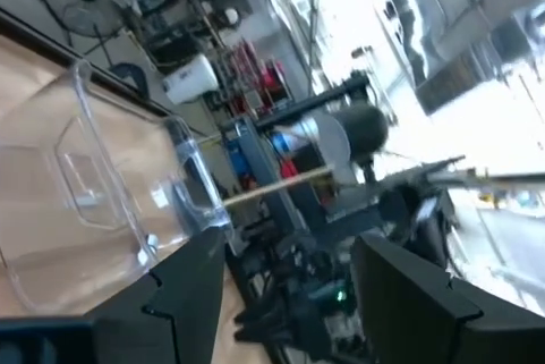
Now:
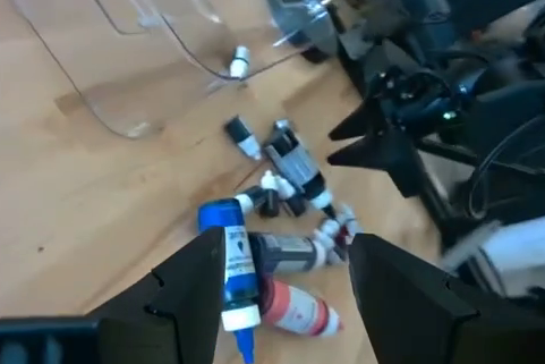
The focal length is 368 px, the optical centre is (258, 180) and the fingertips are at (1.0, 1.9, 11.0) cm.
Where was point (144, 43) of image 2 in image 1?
[83, 221]
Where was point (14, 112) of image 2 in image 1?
out of view
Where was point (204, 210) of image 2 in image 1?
out of view
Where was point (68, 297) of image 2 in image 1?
out of view
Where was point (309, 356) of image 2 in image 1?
out of view
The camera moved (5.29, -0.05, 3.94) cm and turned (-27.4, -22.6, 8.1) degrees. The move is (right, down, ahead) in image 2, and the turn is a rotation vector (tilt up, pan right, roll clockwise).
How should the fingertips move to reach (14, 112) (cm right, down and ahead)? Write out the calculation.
In image 1: out of view, so can't triangulate
Estimated depth ≈ 19.5 cm
Right of the camera ≈ -13.1 cm
Down from the camera ≈ -3.6 cm
From the fingertips = (right, down, depth) − fingertips = (-13.1, -3.6, 19.5) − (1.0, 1.9, 11.0) = (-14.1, -5.5, 8.5) cm
Is that point where the fingertips would close? no
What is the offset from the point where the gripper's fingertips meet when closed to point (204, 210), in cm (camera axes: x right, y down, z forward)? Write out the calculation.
In image 1: out of view, so can't triangulate
Estimated depth ≈ 25.0 cm
Right of the camera = (x − centre x) × depth ÷ focal length = (204 − 258) × 25.0 ÷ 368 = -3.7 cm
Down from the camera = (y − centre y) × depth ÷ focal length = (210 − 180) × 25.0 ÷ 368 = 2.0 cm
From the fingertips = (right, down, depth) − fingertips = (-3.7, 2.0, 25.0) − (1.0, 1.9, 11.0) = (-4.7, 0.1, 14.0) cm
Is that point where the fingertips would close? no
